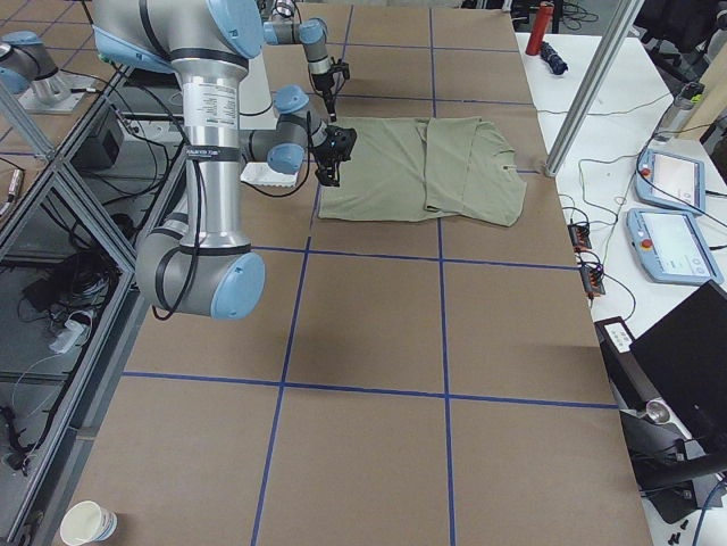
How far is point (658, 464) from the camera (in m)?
0.985
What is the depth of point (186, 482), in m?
0.897
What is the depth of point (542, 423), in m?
0.969
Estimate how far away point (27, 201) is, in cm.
142.7
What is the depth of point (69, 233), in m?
2.189
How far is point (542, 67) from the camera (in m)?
2.023
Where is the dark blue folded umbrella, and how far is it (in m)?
(550, 56), 2.019 m
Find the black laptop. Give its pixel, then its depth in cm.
(684, 354), 87.2 cm
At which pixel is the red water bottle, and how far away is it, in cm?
(541, 27), 197.2 cm
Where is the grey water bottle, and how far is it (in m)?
(688, 98), 1.572 m
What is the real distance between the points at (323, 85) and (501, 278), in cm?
89.8
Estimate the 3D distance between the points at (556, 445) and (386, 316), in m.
0.491
